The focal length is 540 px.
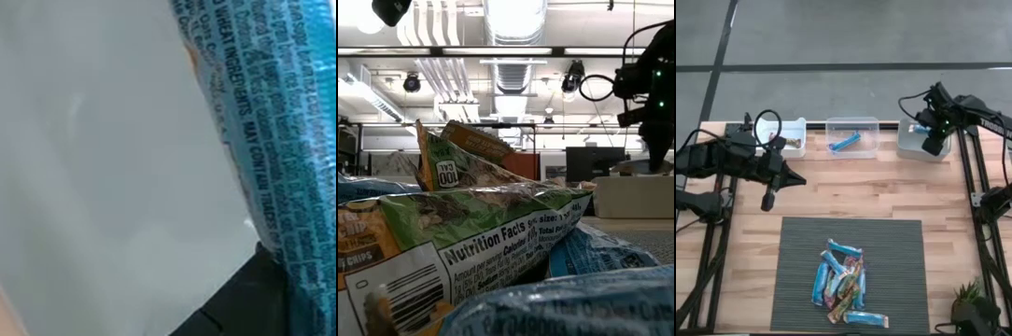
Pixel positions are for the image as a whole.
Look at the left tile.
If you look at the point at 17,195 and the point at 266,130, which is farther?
the point at 17,195

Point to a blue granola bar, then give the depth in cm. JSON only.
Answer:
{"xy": [267, 99], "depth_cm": 7.9}

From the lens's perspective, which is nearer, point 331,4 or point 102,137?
point 331,4

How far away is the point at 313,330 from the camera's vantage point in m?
0.09

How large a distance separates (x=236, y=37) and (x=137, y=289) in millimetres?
145

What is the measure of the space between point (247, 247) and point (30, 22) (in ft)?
0.36

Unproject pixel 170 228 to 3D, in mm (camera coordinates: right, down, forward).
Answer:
(2, 22, 203)

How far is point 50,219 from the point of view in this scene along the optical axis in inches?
7.93

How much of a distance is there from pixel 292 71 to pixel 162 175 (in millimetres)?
127

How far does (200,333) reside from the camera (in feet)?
0.22

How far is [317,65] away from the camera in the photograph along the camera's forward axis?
76 mm

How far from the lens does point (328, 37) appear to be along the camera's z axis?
7.5cm

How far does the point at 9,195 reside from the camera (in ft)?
0.66

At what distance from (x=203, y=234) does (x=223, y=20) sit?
0.13 meters

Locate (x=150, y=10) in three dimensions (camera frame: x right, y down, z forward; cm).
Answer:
(-0.5, -5.4, 19.2)

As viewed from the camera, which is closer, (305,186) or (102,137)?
(305,186)

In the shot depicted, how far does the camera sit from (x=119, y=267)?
205 millimetres

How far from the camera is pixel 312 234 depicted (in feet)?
0.27
